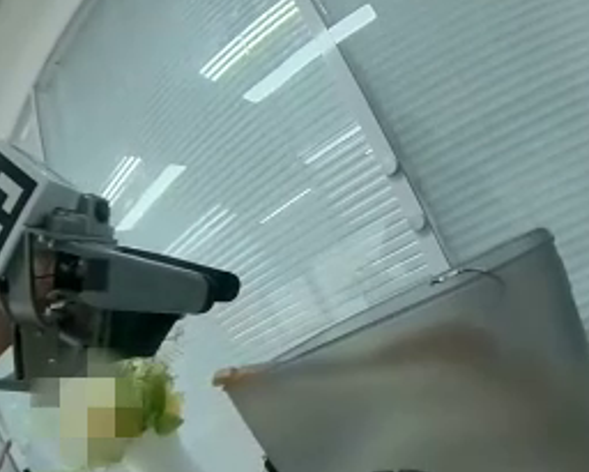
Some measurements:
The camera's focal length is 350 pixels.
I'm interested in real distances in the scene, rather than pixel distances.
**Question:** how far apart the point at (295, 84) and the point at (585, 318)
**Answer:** 69.6 centimeters

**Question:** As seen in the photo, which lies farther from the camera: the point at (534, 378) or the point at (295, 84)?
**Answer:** The point at (295, 84)

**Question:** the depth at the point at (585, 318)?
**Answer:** 41.9 centimeters

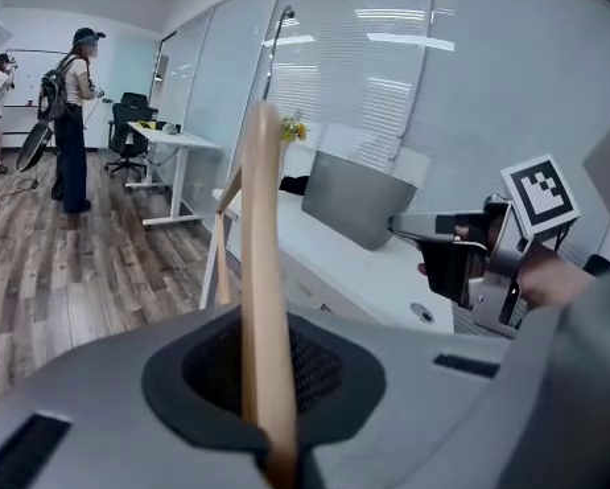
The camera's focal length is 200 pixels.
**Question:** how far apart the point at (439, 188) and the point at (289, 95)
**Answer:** 99.0 centimeters

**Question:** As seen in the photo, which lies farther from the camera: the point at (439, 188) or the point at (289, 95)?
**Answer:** The point at (289, 95)

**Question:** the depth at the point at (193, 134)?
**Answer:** 167.4 centimeters

